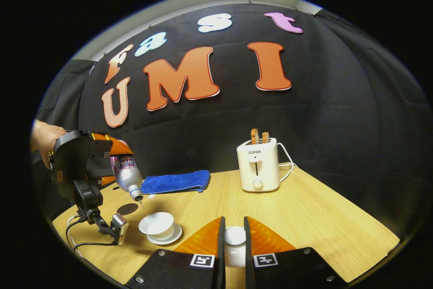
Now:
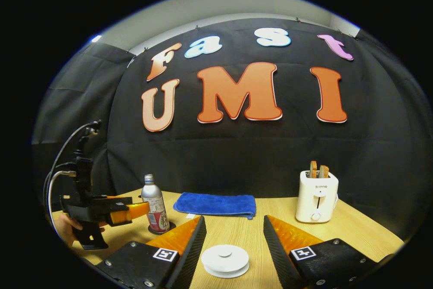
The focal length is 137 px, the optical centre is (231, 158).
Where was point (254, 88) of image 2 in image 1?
[192, 71]
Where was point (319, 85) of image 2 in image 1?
[257, 58]
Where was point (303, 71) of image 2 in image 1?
[240, 48]
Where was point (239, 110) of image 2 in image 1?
[180, 93]
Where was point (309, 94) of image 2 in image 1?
[247, 67]
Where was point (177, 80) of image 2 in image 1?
[128, 78]
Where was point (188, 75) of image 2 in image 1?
[136, 71]
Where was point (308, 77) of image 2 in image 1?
[246, 53]
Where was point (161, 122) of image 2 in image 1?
[119, 117]
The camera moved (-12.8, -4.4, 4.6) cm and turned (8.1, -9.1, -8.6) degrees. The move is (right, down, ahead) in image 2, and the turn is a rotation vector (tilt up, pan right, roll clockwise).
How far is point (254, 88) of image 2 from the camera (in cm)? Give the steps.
Same point in image 1: (192, 71)
Lens distortion: too large to triangulate
Estimated depth ~ 51.1 cm
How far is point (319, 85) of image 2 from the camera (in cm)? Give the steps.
Same point in image 1: (257, 58)
Lens distortion: too large to triangulate
Estimated depth ~ 43.3 cm
